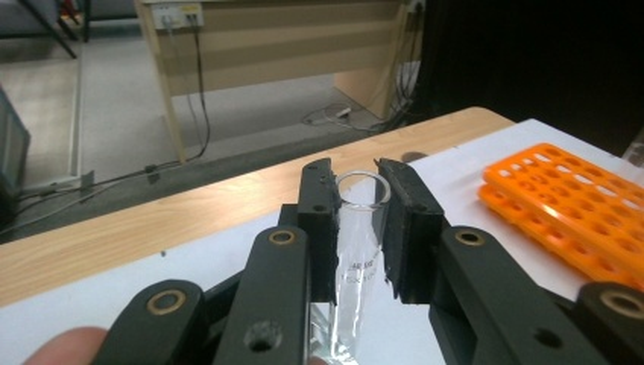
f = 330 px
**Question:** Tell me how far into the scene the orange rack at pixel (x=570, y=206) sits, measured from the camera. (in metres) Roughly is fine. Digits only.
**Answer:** 0.31

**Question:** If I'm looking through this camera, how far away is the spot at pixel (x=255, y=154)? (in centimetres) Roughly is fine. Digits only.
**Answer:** 163

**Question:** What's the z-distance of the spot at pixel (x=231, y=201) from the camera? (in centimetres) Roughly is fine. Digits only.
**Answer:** 39

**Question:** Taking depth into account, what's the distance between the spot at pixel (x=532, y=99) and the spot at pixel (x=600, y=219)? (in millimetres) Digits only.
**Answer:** 1025

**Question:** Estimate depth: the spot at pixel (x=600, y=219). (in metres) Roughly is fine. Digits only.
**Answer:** 0.29

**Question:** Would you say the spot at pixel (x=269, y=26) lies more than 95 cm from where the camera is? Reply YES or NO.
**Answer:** YES

